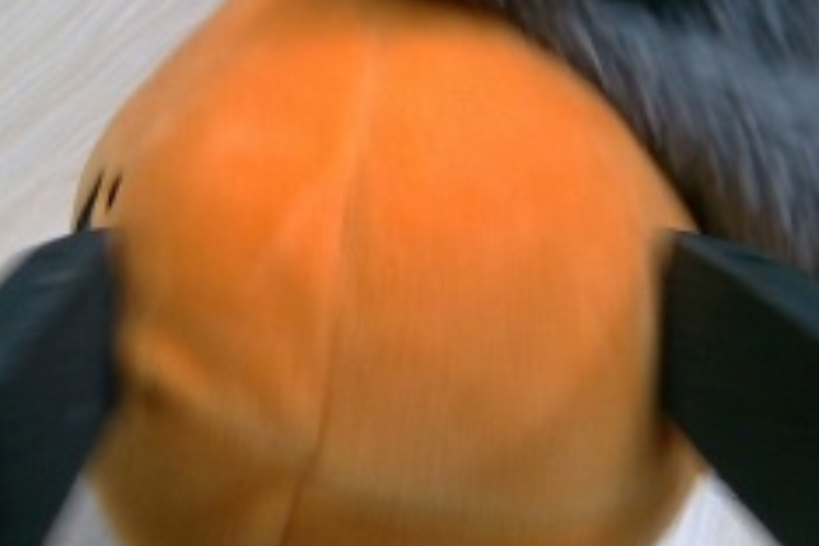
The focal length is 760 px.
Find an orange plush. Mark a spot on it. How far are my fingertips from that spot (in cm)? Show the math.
Where the fingertips would meet: at (383, 274), depth ≈ 11.4 cm
Orange plush: at (393, 470), depth ≈ 7.8 cm
Ahead = object depth - fingertip depth = 7.8 - 11.4 = -3.6 cm
Right of the fingertips ≈ -0.2 cm
Down from the fingertips ≈ 1.8 cm
Distance = √(ahead² + right² + down²) = √((-3.6)² + (-0.2)² + 1.8²) = 4.0 cm
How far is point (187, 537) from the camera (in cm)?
8.5
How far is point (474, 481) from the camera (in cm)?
7.8
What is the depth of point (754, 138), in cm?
10.6
